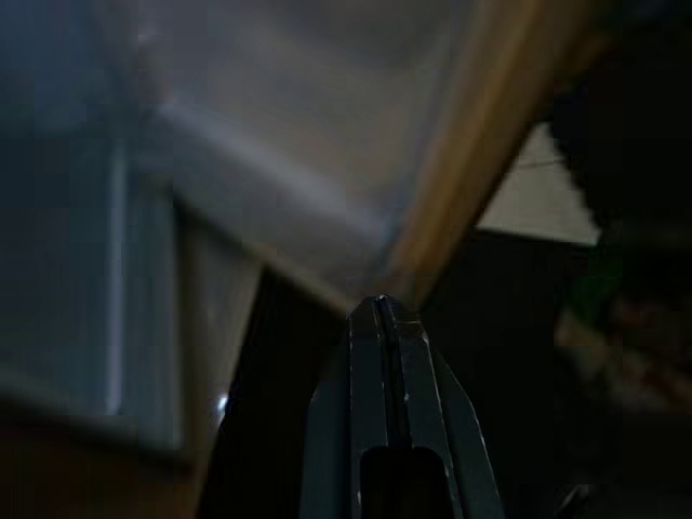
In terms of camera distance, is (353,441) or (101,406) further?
(101,406)

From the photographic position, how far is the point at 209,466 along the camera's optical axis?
2.240ft

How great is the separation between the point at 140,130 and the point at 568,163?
93.6 centimetres

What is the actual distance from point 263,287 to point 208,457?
1.029ft

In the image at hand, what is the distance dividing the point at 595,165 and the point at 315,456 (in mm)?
1105

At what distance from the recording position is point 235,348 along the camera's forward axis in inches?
30.64

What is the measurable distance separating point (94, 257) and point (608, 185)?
1008 mm

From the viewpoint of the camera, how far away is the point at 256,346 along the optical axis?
78.4 centimetres

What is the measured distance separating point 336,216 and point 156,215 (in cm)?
40.8

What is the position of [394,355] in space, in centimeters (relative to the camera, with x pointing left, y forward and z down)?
(-0.9, 8.1, 1.8)

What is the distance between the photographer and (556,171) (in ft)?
3.368

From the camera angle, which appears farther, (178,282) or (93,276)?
(178,282)

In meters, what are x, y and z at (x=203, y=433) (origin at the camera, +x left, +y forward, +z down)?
(0.237, 0.707, 0.291)

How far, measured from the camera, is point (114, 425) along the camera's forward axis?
434mm

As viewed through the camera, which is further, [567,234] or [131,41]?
[567,234]

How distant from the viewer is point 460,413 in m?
0.070

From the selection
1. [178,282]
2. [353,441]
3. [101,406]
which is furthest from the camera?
[178,282]

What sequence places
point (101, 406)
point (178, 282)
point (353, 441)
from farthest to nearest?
1. point (178, 282)
2. point (101, 406)
3. point (353, 441)

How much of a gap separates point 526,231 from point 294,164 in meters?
0.600

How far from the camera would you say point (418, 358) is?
0.263ft

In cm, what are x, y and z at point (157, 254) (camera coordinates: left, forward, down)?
(32.5, 73.4, -0.7)

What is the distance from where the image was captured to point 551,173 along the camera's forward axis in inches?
40.19

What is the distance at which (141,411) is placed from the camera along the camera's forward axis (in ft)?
1.816
